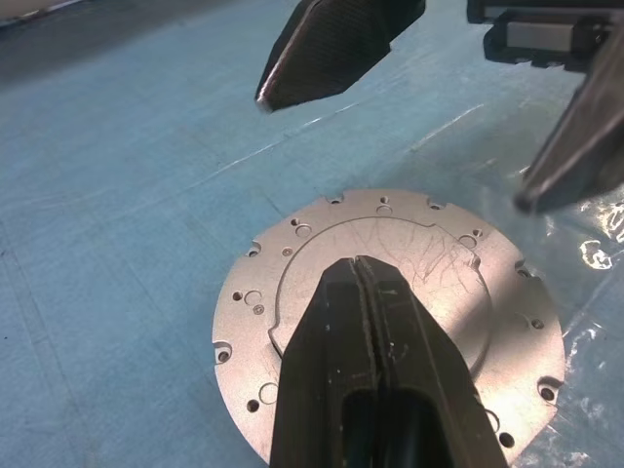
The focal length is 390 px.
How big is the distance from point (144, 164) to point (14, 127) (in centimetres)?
12.8

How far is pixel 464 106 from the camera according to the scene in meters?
0.231

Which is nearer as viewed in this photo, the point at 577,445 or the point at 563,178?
the point at 563,178

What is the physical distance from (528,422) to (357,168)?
141 millimetres

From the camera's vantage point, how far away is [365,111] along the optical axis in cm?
23.7

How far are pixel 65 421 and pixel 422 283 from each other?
0.428ft

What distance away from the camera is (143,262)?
174mm

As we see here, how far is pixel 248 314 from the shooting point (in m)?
0.114

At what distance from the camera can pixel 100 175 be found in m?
0.221

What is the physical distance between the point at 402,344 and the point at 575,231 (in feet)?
0.458

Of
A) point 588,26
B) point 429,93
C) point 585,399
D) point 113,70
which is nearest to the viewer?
point 588,26

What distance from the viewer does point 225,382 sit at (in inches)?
4.11

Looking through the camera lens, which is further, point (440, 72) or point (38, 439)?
point (440, 72)

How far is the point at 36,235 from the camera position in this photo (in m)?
0.194

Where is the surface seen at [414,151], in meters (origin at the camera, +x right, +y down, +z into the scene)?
(0.055, -0.047, 0.208)

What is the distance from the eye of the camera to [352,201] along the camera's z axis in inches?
5.46

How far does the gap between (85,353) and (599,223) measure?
219 mm

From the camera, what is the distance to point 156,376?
13.8 centimetres

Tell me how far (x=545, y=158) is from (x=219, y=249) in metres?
0.137

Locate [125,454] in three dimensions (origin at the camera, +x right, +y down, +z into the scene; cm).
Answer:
(-6.1, 7.0, 12.2)

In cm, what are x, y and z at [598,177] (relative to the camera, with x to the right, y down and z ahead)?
(5.6, -1.2, 7.5)

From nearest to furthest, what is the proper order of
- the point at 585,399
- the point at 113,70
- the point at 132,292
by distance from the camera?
1. the point at 585,399
2. the point at 132,292
3. the point at 113,70

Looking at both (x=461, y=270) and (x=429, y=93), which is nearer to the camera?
(x=461, y=270)
